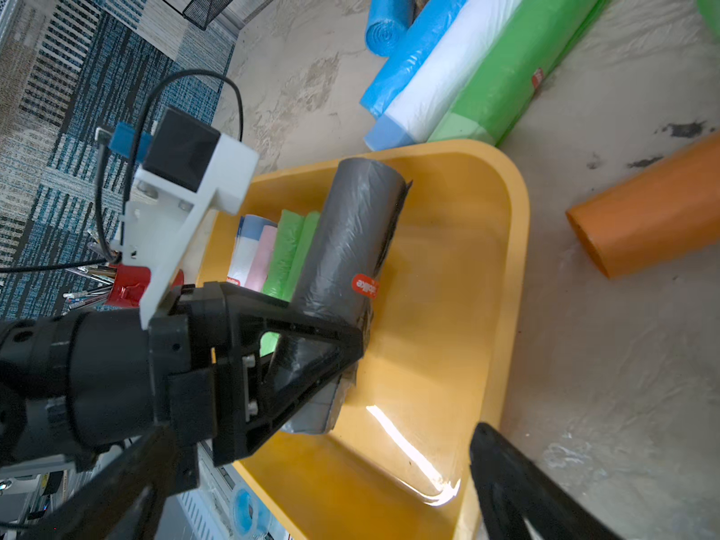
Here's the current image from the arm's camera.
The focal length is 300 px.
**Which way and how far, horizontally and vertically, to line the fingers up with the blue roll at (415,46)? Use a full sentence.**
Depth aside, aligning with the blue roll at (415,46) needs a move of 8.2 cm to the right and 13.3 cm up.

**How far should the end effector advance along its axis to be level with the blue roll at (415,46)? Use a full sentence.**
The approach-axis offset between the TCP and the blue roll at (415,46) is 26.3 cm.

